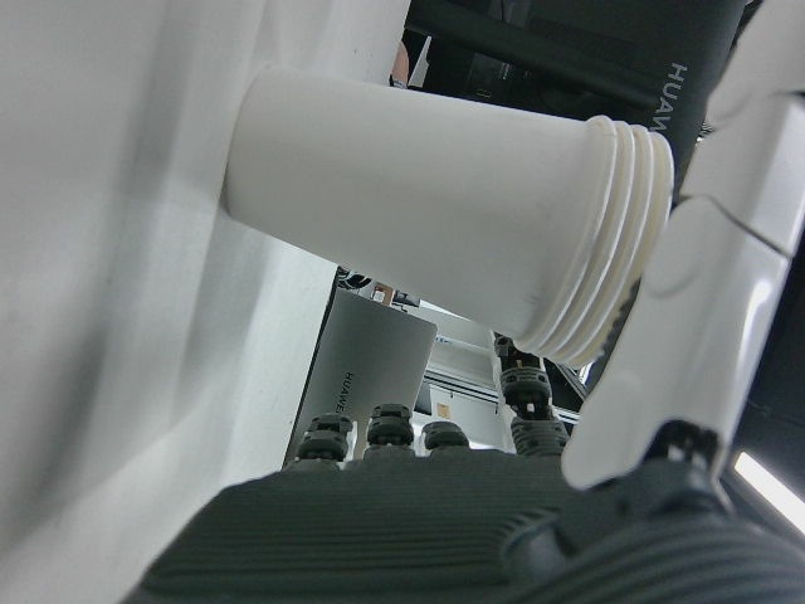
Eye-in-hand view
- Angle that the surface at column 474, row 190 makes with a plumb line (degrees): 9°
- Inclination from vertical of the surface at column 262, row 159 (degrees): 7°
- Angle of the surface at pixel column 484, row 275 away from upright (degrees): 6°
